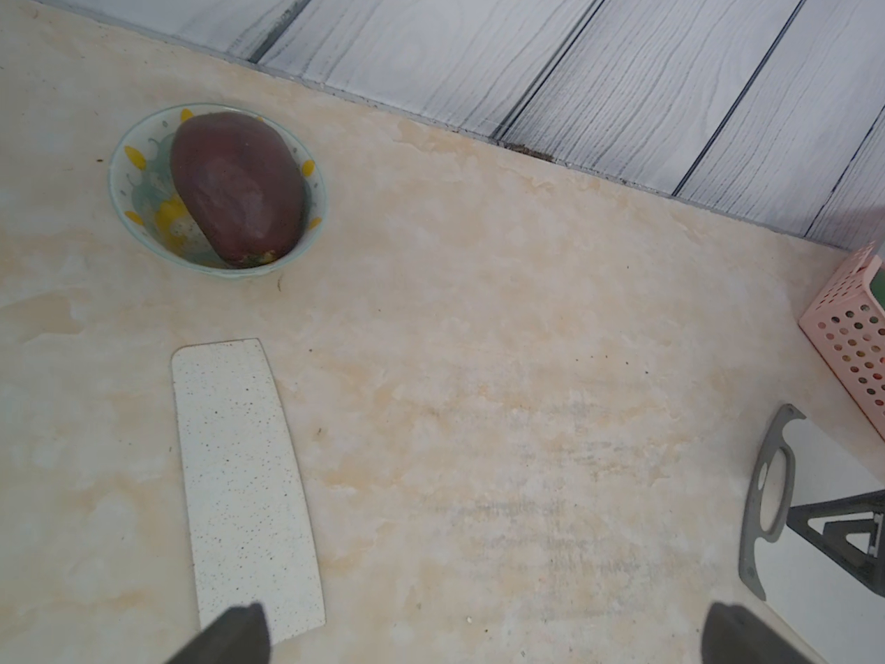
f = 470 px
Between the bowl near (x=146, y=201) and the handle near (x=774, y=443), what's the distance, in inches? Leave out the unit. 22.3
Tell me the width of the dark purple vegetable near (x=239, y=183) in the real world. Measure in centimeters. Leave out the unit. 6.8
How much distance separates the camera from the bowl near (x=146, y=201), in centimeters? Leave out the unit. 28.8
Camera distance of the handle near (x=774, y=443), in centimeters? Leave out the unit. 47.3
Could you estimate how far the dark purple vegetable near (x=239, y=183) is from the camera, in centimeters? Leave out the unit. 27.4
